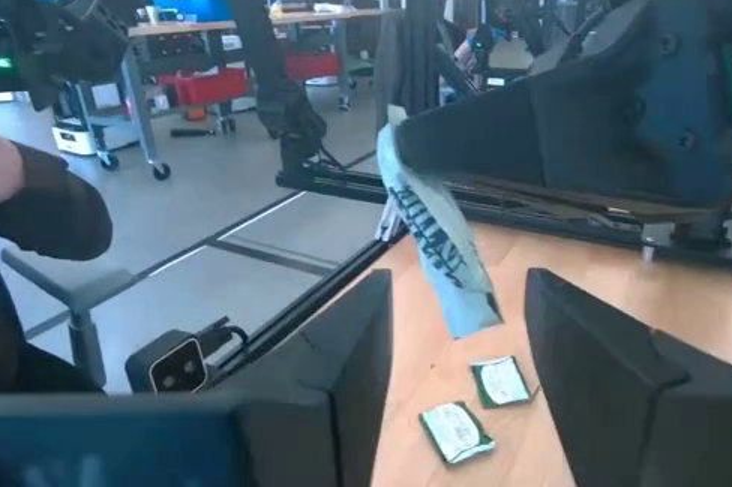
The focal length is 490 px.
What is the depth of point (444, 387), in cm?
39.4
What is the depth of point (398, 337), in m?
0.454
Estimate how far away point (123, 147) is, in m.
3.575
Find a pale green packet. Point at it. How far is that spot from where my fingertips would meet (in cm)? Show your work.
Where the fingertips would meet: at (464, 300), depth ~ 10.9 cm
Pale green packet: at (450, 424), depth ~ 35.4 cm
Forward = object depth - fingertip depth = 35.4 - 10.9 = 24.5 cm
Right of the fingertips ~ 1.4 cm
Down from the fingertips ~ 13.3 cm
Distance = sqrt(forward**2 + right**2 + down**2) = sqrt(24.5**2 + 1.4**2 + 13.3**2) = 27.9 cm
